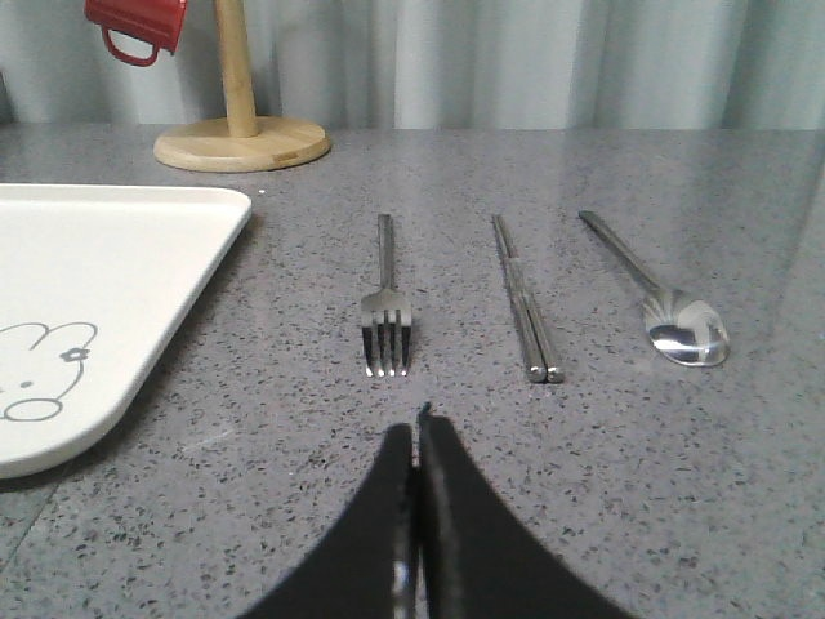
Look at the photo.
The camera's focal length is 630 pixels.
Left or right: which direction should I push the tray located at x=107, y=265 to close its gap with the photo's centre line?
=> Right
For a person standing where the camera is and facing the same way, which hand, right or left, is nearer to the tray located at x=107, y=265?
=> Left
